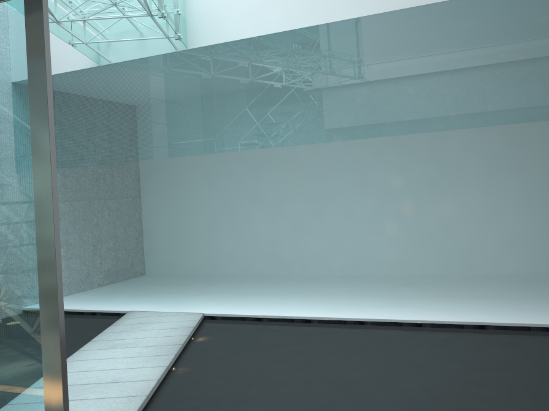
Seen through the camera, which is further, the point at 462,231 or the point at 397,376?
the point at 462,231

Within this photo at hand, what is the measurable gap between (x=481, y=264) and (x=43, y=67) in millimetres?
5743

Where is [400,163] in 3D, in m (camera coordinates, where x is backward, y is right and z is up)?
(-6.88, 1.61, 0.53)

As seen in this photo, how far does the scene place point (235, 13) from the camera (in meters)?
5.18

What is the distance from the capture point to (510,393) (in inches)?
122

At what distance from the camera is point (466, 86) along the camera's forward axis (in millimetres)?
4371

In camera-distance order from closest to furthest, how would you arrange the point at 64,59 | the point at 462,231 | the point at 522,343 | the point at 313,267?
the point at 522,343 < the point at 64,59 < the point at 462,231 < the point at 313,267

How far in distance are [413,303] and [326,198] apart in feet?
7.81

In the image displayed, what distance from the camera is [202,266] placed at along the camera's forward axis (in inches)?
320

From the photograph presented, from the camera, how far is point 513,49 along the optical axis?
4.21 meters

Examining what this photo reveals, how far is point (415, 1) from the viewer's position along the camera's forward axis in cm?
449

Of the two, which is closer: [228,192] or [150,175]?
[228,192]

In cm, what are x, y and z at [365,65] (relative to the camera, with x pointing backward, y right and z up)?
(-470, 80, 123)

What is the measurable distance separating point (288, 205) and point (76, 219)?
2831 millimetres

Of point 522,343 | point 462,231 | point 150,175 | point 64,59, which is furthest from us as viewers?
point 150,175

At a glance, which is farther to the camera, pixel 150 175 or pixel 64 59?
pixel 150 175

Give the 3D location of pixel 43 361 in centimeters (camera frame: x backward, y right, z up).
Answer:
(-217, -90, -60)

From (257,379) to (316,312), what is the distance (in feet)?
5.34

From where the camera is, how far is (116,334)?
485 centimetres

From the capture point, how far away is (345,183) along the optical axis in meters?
7.19

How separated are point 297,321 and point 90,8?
3.46m

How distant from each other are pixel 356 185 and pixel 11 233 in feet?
17.6

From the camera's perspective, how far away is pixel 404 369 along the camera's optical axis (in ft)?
11.9
